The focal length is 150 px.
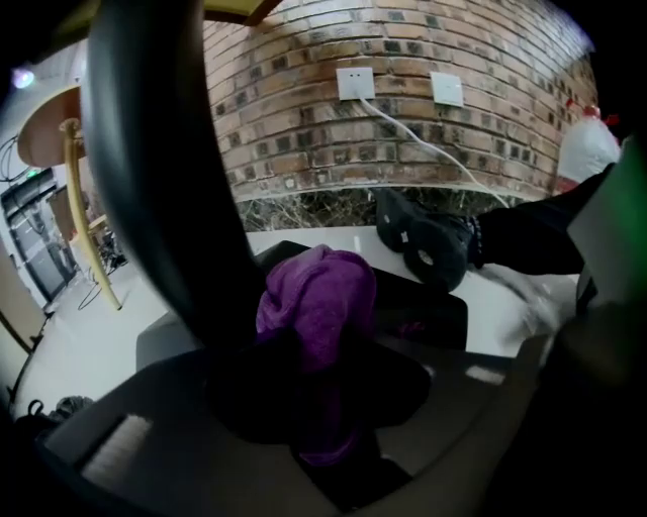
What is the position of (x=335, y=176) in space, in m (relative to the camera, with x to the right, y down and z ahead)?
(0.045, -0.232, 0.412)

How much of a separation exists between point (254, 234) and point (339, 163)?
382 millimetres

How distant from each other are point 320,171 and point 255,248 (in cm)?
30.4

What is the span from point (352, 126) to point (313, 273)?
1.404 feet

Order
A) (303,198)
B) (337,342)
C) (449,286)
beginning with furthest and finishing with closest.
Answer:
(303,198) → (449,286) → (337,342)

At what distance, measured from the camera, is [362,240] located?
39.2 cm

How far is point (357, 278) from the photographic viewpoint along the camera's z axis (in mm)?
105

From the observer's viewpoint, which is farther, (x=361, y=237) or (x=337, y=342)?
(x=361, y=237)

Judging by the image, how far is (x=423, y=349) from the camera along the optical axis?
0.441ft

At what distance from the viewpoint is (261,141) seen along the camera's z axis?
38.7cm

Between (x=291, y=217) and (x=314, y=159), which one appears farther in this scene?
(x=291, y=217)

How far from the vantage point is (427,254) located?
216 millimetres

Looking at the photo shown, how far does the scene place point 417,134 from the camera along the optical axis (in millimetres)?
298

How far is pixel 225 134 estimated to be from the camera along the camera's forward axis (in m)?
0.381

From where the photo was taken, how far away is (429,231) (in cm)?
20.8

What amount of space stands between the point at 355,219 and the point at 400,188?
0.529 ft

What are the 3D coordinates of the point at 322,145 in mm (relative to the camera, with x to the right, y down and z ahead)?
(10, -306, 370)
